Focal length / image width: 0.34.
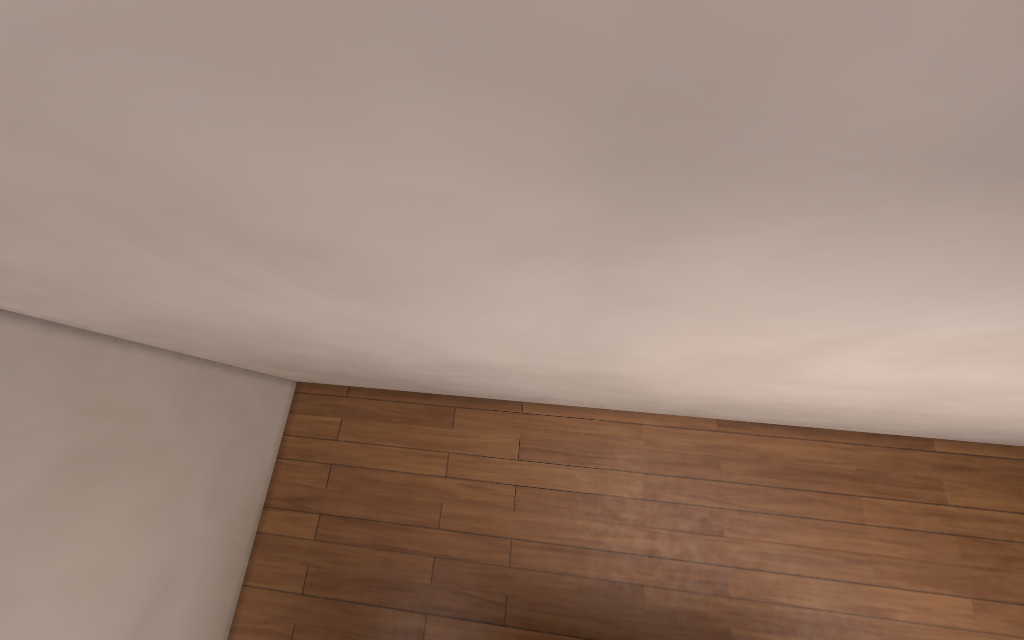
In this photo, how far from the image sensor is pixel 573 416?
6.487ft

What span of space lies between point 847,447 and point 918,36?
2328 millimetres

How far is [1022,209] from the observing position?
0.906ft

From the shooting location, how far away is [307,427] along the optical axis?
6.809 feet

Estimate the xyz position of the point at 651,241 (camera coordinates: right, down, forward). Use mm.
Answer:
(137, -77, 367)

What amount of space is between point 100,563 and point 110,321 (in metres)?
0.896

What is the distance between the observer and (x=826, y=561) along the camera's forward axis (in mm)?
1691

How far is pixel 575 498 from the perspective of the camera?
1855 millimetres

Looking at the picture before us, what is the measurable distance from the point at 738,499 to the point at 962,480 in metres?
1.026

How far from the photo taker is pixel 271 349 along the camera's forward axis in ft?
3.902

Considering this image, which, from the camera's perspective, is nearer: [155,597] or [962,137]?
[962,137]

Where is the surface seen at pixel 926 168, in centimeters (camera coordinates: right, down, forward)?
(27.7, -10.1, 24.8)

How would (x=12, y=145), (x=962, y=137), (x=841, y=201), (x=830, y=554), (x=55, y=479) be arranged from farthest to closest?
(x=830, y=554) > (x=55, y=479) > (x=12, y=145) > (x=841, y=201) > (x=962, y=137)

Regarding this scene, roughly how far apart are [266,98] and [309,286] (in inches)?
15.26

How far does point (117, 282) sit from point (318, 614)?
187.5 cm

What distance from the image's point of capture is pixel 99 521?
1237 mm

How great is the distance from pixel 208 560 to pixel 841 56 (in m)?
2.431

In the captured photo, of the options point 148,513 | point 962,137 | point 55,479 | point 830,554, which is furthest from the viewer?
point 830,554

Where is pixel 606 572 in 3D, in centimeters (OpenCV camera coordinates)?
(44.3, 118.5, 174.7)

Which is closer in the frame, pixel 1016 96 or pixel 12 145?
pixel 1016 96

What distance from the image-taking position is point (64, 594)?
3.797ft

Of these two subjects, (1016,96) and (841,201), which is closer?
(1016,96)

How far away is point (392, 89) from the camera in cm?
23.0
